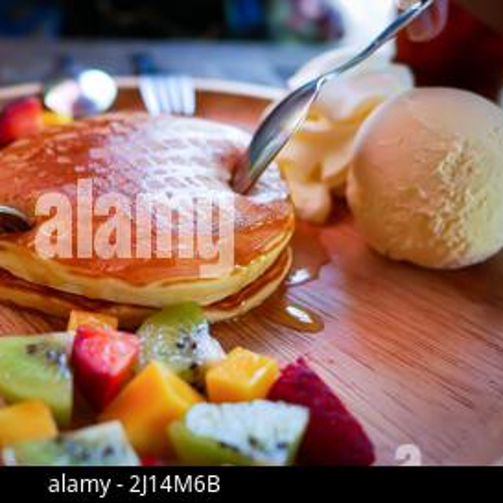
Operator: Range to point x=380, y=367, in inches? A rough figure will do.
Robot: 16 inches.
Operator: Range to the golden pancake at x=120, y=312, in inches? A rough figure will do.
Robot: 16 inches.
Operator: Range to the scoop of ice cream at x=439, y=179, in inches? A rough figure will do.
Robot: 17 inches.
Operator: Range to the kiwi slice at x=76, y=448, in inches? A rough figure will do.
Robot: 14 inches.
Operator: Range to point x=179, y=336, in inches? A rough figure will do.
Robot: 15 inches.
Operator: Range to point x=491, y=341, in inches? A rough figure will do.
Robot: 16 inches.
